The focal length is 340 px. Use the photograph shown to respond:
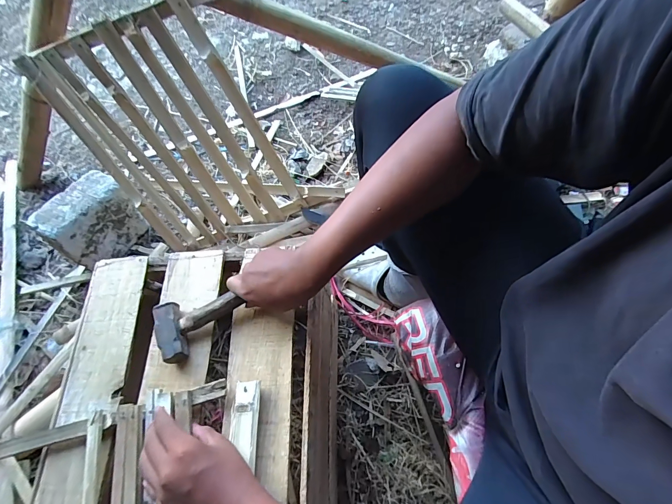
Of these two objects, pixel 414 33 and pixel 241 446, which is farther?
pixel 414 33

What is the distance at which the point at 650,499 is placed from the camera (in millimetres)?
207

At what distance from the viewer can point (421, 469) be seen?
26.30 inches

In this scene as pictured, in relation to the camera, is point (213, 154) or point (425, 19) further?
point (425, 19)

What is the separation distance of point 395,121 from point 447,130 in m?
0.151

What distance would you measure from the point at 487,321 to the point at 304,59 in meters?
1.097

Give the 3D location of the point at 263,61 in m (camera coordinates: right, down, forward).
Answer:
(-0.261, -0.683, 1.208)

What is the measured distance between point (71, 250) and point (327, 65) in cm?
93.7

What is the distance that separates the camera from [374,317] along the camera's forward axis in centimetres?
80.9

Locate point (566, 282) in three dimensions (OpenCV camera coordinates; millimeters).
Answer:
(201, 27, 294)

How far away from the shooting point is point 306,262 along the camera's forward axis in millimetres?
397

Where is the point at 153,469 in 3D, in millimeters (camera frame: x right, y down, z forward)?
(-191, 227, 353)

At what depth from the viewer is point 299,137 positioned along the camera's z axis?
3.478 ft

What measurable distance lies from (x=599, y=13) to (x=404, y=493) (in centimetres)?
74.5

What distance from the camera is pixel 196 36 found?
1.950 ft

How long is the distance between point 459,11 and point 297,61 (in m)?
0.619

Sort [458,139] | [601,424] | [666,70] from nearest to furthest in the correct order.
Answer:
1. [666,70]
2. [601,424]
3. [458,139]

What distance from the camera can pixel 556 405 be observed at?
0.985 feet

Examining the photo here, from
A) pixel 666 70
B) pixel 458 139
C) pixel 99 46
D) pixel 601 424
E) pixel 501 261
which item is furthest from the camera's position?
pixel 99 46

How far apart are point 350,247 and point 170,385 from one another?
0.320 m

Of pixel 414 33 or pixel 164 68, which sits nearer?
pixel 164 68

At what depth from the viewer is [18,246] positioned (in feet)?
3.079

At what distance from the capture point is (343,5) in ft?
4.236
